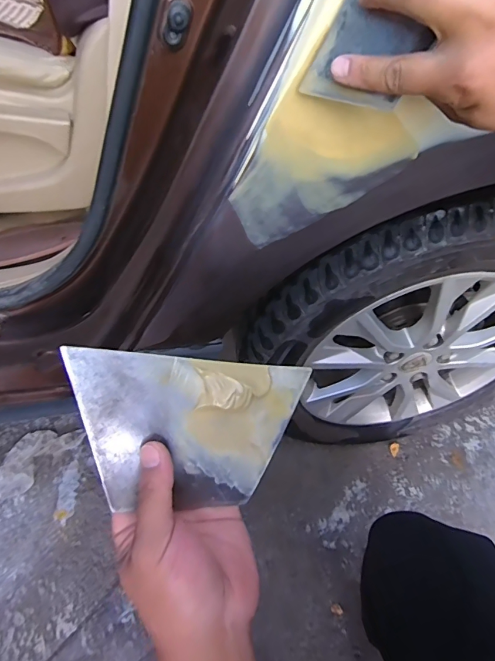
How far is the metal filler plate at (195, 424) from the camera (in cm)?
29.4
